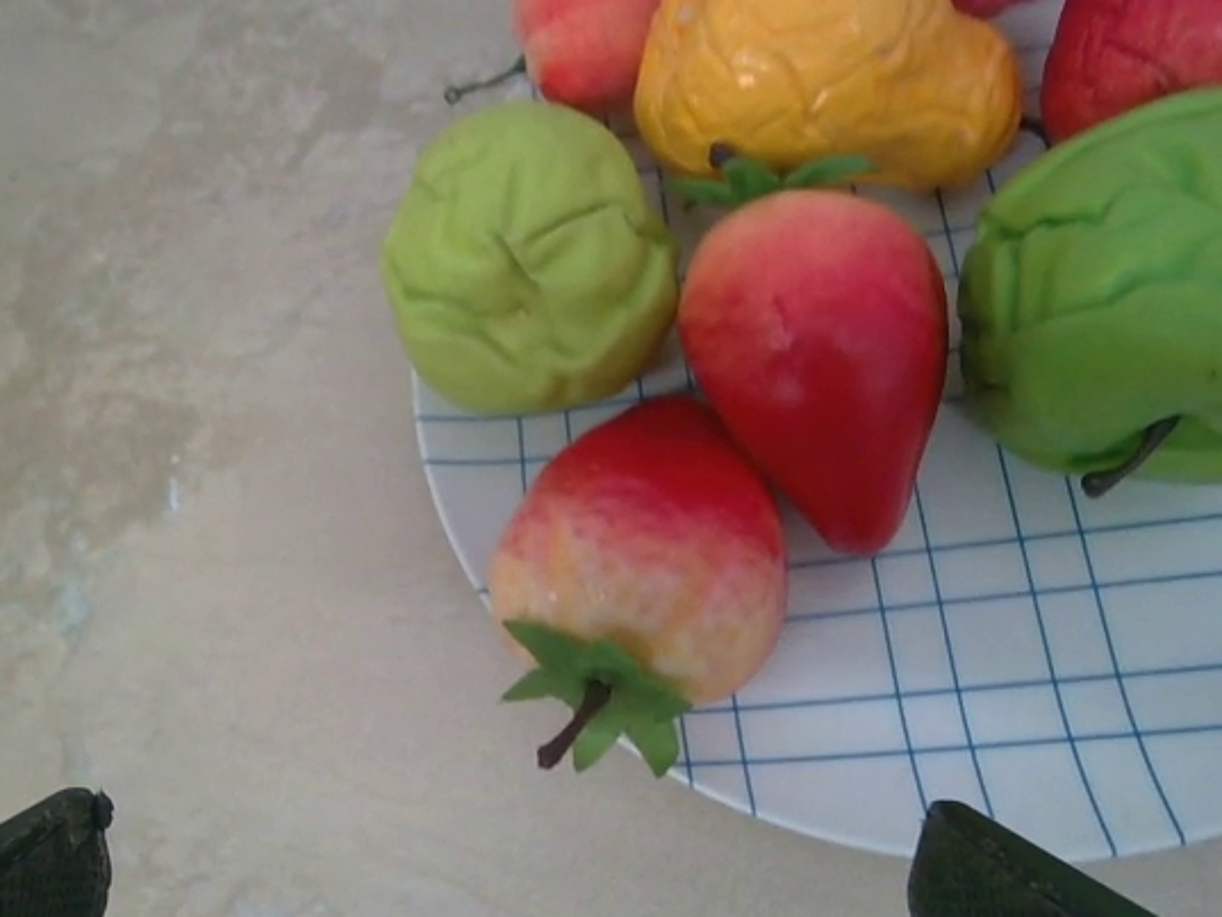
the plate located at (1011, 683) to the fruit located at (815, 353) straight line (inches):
3.4
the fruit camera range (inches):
6.6
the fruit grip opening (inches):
2.1
